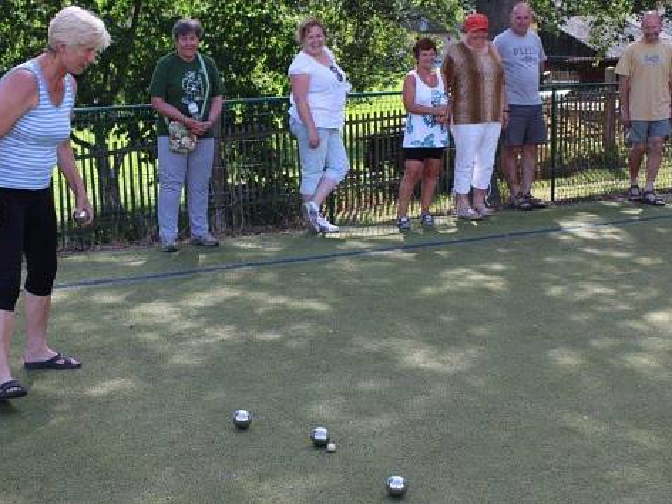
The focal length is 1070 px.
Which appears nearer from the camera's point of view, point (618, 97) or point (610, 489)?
point (610, 489)

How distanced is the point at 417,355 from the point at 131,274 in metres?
2.92

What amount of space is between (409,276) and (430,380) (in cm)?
237

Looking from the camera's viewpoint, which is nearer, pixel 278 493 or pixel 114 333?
pixel 278 493

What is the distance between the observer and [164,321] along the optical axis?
6.42 metres

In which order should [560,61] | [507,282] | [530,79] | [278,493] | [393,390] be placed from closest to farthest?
[278,493] < [393,390] < [507,282] < [530,79] < [560,61]

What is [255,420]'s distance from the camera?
15.4 ft

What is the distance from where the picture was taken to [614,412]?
4753 mm

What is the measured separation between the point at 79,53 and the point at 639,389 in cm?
301

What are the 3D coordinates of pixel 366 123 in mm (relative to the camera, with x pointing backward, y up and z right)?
(-10360, 1249, 296)

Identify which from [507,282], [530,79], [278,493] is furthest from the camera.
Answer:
[530,79]

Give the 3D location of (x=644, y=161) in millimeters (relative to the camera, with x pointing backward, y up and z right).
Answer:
(-11985, 1005, 3424)

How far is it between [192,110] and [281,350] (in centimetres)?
312

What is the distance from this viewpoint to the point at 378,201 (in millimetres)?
10521

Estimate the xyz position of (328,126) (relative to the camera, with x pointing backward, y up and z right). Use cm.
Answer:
(-888, 105, -7)

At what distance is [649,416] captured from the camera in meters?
4.71

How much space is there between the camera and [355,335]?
19.8 feet

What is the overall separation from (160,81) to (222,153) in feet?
4.94

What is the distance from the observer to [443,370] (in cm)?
539

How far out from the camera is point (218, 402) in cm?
494

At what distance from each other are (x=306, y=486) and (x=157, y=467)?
2.03 feet

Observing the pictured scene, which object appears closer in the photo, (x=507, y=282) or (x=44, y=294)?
(x=44, y=294)

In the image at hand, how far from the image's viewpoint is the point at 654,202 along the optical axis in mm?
10631
